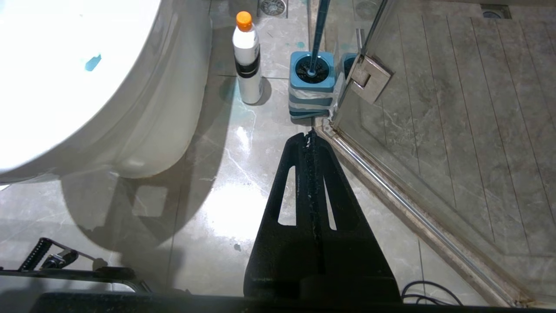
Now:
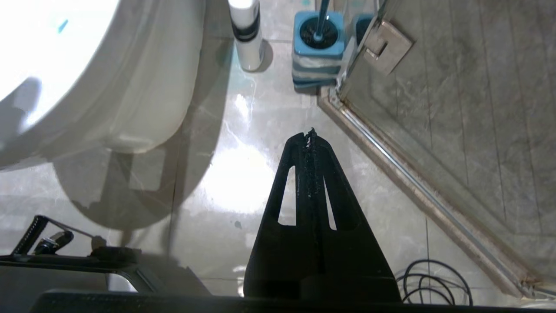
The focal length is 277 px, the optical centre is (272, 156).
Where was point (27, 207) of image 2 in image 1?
[32, 230]
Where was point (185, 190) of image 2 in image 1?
[187, 213]
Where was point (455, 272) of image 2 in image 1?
[450, 293]
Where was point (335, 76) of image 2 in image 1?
[328, 108]
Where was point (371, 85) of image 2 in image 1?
[359, 114]
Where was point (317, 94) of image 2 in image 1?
[312, 124]
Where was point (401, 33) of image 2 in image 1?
[381, 67]
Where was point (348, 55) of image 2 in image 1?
[338, 88]
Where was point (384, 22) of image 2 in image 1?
[366, 58]
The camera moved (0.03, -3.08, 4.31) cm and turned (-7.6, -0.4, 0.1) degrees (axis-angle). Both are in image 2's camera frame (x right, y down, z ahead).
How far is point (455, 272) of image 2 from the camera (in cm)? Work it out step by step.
Same point in image 1: (450, 293)
Lens distortion: too large to triangulate
Depth ≈ 62.3 cm
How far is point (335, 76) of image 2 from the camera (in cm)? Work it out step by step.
Same point in image 1: (328, 108)
Lens distortion: small
Corrected for the turn = (328, 108) rotated by (7.6, 0.4, -0.1) degrees = (332, 69)
Parallax in y = 69 - 76 = -7 px, too small to triangulate
Depth ≈ 61.5 cm
